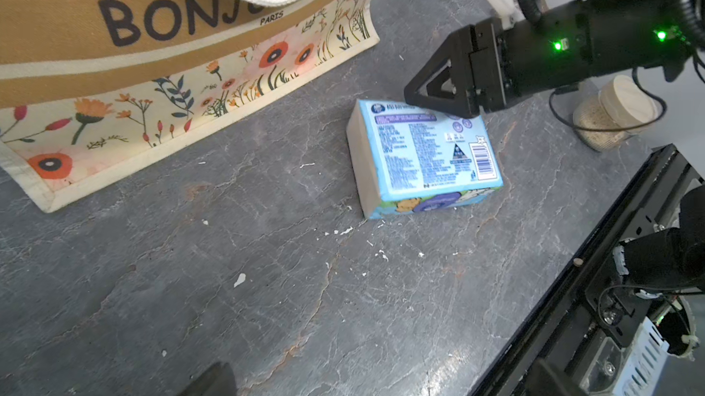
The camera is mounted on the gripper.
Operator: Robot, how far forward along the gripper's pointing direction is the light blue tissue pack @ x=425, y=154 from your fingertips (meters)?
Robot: 0.218 m
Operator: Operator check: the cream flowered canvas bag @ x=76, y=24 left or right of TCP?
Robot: left
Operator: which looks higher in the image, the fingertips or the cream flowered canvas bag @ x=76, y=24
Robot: the cream flowered canvas bag @ x=76, y=24
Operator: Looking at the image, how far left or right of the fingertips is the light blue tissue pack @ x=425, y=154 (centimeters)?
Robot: 3.9 cm right
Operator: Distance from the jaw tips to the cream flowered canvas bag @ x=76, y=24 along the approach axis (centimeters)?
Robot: 11.5 cm
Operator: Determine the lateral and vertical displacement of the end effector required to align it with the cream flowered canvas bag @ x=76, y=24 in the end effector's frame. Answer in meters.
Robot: 0.152 m left; 0.086 m up
